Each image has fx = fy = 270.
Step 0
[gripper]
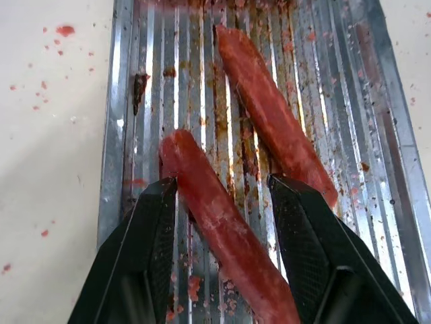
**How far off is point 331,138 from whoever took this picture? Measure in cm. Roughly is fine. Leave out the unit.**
14

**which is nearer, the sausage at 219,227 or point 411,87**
sausage at 219,227

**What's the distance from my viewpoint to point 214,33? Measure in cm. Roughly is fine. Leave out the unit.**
15

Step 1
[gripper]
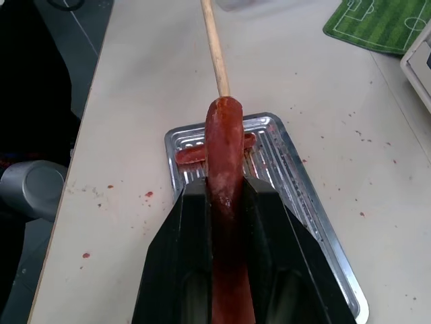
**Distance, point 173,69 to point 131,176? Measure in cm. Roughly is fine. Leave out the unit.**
17

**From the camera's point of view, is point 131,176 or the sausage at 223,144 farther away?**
point 131,176

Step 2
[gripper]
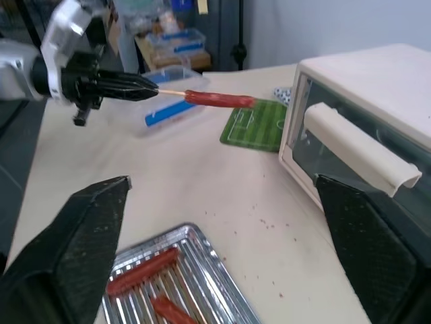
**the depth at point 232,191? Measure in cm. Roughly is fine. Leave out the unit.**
42

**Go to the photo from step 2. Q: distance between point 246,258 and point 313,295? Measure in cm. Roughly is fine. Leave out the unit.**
9

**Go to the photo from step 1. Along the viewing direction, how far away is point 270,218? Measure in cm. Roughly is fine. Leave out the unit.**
7

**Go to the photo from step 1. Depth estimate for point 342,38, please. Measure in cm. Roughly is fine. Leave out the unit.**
40

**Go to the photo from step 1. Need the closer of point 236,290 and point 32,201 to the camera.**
point 236,290

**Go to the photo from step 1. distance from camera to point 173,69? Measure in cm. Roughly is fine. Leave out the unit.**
36

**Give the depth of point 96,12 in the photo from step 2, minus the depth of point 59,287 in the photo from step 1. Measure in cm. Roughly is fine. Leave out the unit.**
10

